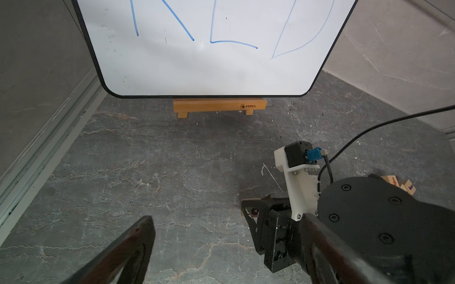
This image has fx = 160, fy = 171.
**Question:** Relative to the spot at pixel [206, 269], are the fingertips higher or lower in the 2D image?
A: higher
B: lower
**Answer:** A: higher

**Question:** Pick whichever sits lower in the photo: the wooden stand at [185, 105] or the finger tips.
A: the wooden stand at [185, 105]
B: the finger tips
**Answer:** B: the finger tips

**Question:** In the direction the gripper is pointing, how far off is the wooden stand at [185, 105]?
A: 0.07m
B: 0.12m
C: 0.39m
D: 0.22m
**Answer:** D: 0.22m

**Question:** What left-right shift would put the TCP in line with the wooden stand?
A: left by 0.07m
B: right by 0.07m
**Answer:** A: left by 0.07m

